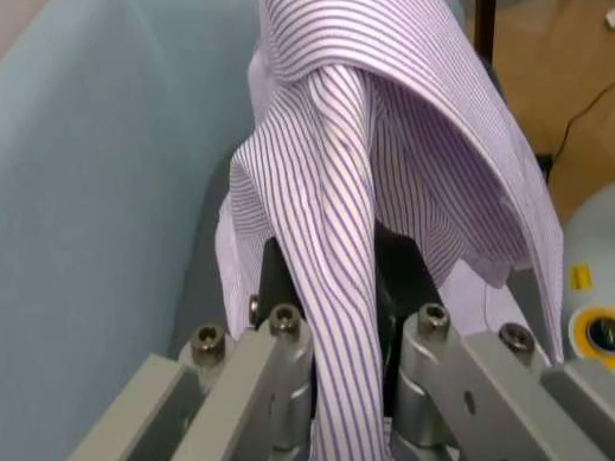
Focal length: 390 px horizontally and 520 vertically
Query: In three-dimensional space, how far apart are point (x=167, y=15) and point (x=104, y=357)? Tell me briefly.
Result: Best guess: 48.4 centimeters.
Query: what depth is point (x=167, y=15) at
Tell me briefly.
Result: It's about 73.3 centimeters away.
Query: Which is closest to the camera between point (x=599, y=226) and point (x=550, y=55)? Tell me briefly.
Result: The nearer one is point (x=599, y=226).
Query: What's the depth of point (x=344, y=46) in this frame? Tell me briefly.
Result: Point (x=344, y=46) sits about 12.2 centimeters away.
Query: Along the optical axis, what's the offset from point (x=19, y=283) to point (x=104, y=357)? Tell me briefly.
Result: Point (x=104, y=357) sits 11.0 centimeters further back.
Query: For this image, determine the depth of point (x=467, y=101). Tell me briefly.
Result: Close to 13.8 centimeters.
Query: What's the spatial distance between point (x=344, y=46) and point (x=19, y=283)? Tell me briefly.
Result: It comes to 52.1 centimeters.
